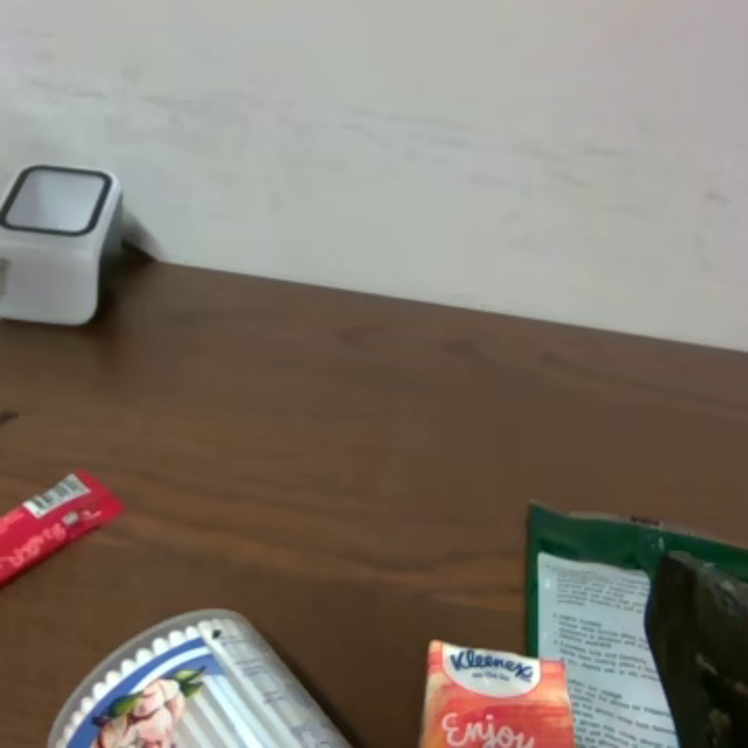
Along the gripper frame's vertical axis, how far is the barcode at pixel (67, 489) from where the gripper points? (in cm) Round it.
12 centimetres down

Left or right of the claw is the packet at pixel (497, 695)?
right

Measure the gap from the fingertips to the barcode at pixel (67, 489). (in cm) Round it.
~27 centimetres

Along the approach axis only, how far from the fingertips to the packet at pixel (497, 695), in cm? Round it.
~10 centimetres

